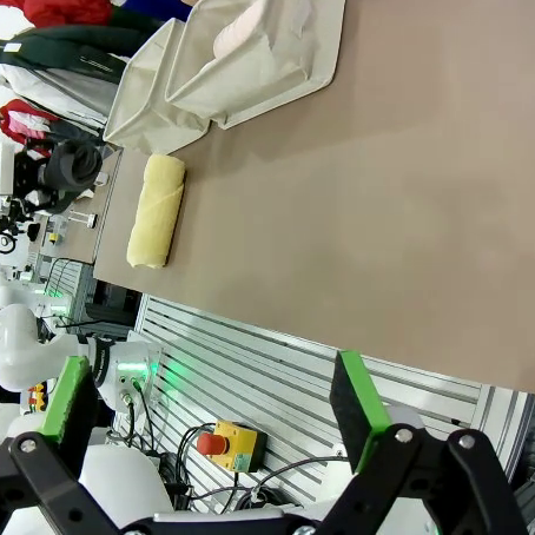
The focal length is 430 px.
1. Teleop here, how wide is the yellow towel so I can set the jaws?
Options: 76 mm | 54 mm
76 mm
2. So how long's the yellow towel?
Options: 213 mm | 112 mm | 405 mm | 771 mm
213 mm
